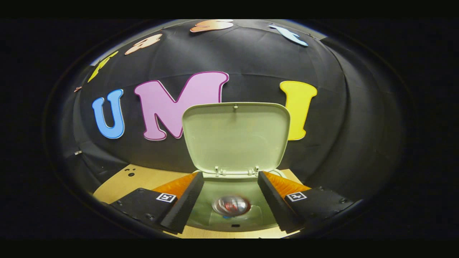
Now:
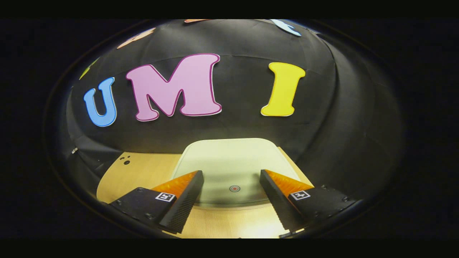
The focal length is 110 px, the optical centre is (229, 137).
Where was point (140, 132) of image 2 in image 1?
[147, 149]
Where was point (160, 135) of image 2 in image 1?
[167, 154]
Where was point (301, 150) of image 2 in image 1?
[311, 171]
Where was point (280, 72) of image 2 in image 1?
[291, 92]
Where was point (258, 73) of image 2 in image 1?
[269, 93]
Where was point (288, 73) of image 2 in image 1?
[300, 93]
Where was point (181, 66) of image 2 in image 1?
[189, 85]
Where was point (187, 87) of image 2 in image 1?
hidden
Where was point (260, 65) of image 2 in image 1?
[271, 84]
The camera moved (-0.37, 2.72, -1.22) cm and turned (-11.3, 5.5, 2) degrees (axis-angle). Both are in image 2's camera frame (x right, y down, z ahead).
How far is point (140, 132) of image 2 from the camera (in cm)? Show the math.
In image 1: (147, 149)
Lens distortion: too large to triangulate
Depth by eye ≈ 40.4 cm
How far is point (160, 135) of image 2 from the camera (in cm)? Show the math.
In image 1: (167, 154)
Lens distortion: too large to triangulate
Depth by eye ≈ 44.8 cm
